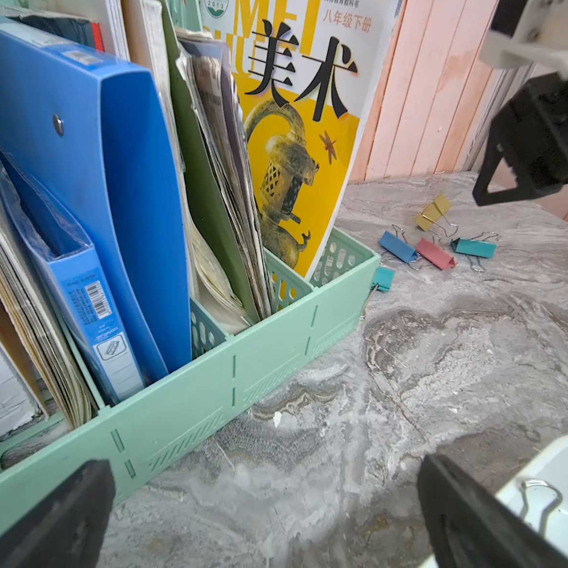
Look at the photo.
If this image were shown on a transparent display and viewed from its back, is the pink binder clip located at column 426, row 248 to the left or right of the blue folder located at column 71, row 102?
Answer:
left
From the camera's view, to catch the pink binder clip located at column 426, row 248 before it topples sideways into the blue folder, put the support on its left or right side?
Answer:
left
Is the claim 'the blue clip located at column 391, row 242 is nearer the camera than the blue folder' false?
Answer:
yes
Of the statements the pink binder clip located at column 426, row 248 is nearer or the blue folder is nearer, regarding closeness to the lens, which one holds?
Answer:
the blue folder is nearer
